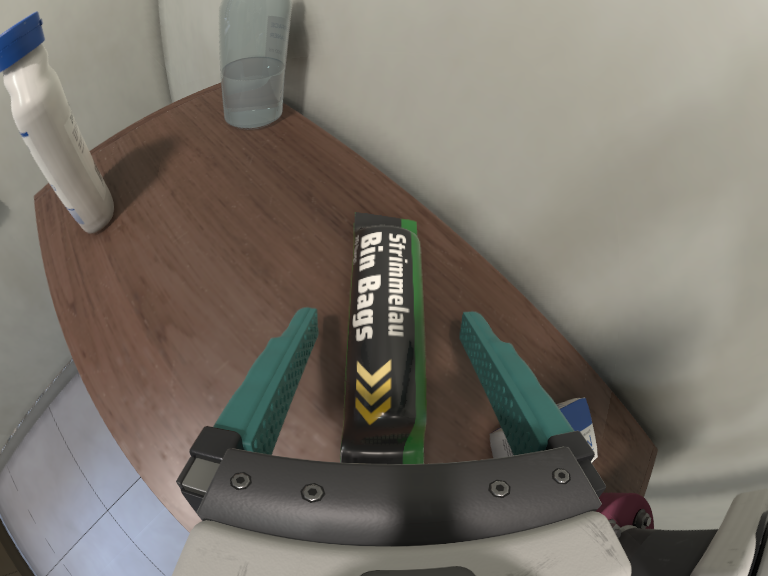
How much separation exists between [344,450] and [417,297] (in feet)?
0.343

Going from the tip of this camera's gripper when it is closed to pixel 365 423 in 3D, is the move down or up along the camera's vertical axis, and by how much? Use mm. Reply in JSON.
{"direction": "down", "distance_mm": 52}

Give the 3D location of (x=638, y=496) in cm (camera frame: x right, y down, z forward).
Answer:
(24.0, 19.7, 16.0)

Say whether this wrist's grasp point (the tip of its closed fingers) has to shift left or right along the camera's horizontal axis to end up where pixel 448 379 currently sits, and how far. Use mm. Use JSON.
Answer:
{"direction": "right", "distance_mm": 46}

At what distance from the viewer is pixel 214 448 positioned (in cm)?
6.1

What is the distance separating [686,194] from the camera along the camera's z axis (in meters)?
0.124

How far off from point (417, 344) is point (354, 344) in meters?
0.037

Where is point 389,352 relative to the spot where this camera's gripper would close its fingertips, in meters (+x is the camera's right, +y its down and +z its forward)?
(0.000, 0.015, -0.004)

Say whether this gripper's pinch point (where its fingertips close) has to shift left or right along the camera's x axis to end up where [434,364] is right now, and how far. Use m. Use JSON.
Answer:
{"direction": "right", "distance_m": 0.035}

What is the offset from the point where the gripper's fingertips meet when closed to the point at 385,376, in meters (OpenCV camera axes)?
(-0.003, 0.028, -0.010)

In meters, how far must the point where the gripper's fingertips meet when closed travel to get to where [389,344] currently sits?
0.011

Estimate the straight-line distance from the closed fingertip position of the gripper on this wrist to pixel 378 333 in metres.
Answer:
0.009

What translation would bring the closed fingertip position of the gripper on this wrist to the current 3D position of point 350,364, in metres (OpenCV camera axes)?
(-0.023, 0.025, 0.004)

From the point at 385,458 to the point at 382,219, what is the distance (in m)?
0.177

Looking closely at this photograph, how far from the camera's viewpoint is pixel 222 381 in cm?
17.7

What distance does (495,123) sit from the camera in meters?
0.200

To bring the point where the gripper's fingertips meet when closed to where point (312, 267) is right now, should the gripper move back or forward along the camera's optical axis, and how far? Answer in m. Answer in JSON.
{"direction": "forward", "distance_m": 0.065}

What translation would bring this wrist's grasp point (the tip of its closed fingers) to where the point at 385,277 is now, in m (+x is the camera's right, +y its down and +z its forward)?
(-0.002, -0.027, 0.017)

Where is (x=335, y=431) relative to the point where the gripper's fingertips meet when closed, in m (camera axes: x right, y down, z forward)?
(-0.036, 0.076, 0.016)

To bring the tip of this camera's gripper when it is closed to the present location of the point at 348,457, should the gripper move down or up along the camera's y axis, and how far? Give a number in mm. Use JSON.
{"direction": "down", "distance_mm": 81}
